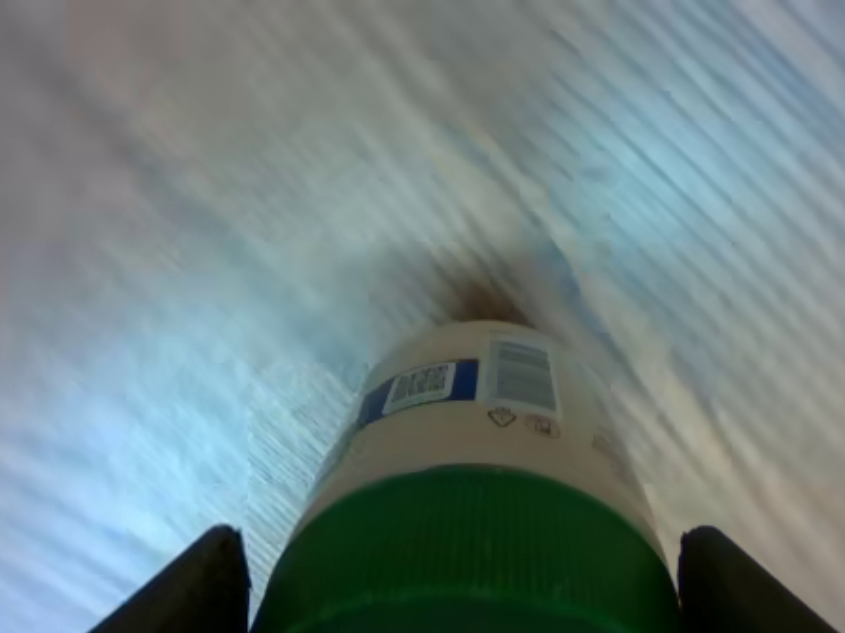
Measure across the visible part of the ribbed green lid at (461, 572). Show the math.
Actual size ≈ 5.1 cm
Edges: (274, 573), (665, 572)
Apparent size = √((665 − 274)² + (573 − 572)²) = 391 px
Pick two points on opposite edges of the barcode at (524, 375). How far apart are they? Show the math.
Actual size ≈ 1.1 cm
Edges: (496, 369), (552, 381)
Apparent size = √((552 − 496)² + (381 − 369)²) = 57 px
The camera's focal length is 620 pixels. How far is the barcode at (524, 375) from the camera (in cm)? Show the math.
Distance = focal length × actual size ÷ apparent size = 620 × 1.1 ÷ 57 = 12.0 cm
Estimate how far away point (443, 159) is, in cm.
17.1
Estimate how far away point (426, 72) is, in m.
0.164
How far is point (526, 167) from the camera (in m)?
0.171
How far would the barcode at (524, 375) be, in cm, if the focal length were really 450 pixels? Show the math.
Distance = focal length × actual size ÷ apparent size = 450 × 1.1 ÷ 57 = 8.7 cm
